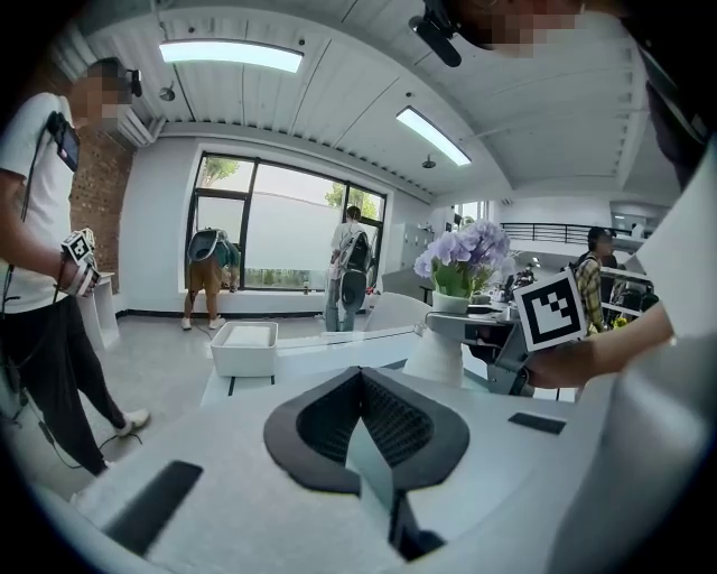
Checking: how far is the spot at pixel (x=257, y=186) from the spot at pixel (x=335, y=206) (centimetres)? Round it. about 142 centimetres
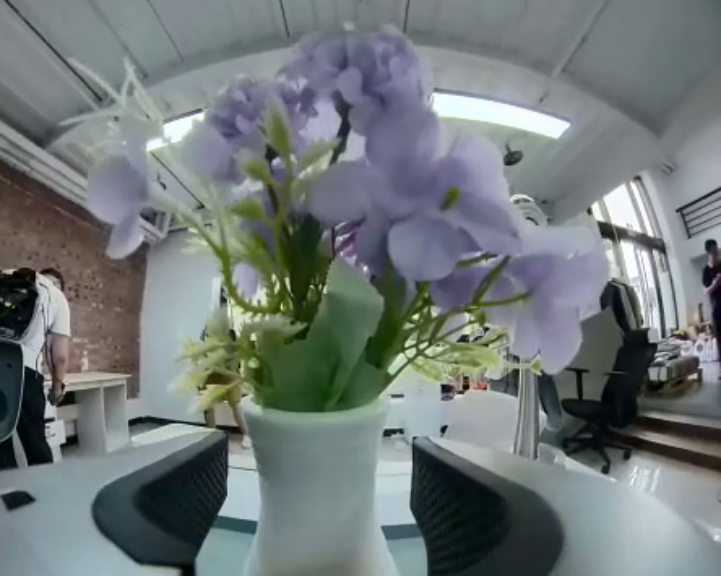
Checking: how far is the spot at pixel (x=181, y=120) from the spot at pixel (x=397, y=417) (centimetres)? Round it. about 327 centimetres
